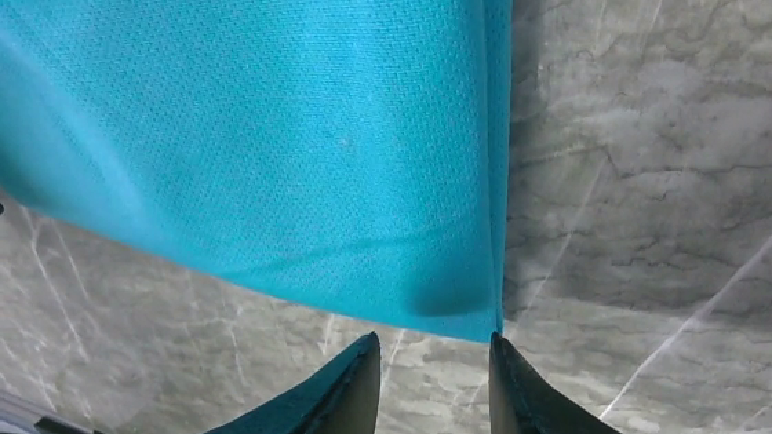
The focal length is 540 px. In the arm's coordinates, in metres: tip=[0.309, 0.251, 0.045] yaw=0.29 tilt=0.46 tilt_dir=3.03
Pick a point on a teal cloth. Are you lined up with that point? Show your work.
Teal cloth: pixel (280, 124)
Where the gripper would land: (455, 313)
Error right in the image: about -0.045 m
Error up in the image: about 0.053 m
Image right, in the arm's axes = (cos(yaw), sin(yaw)) = (cos(0.29), sin(0.29)) = (0.958, 0.286)
Image up, in the arm's axes = (-sin(yaw), cos(yaw)) = (-0.286, 0.958)
Move = error right * image right + error up * image up = -0.045 * (0.958, 0.286) + 0.053 * (-0.286, 0.958) = (-0.058, 0.038) m
New position = tip + move = (0.309, 0.251) + (-0.058, 0.038) = (0.251, 0.289) m
Length of the move = sqrt((-0.058)^2 + 0.038^2) = 0.069 m
Lined up (within 0.02 m)? 0.069 >= 0.02, so no
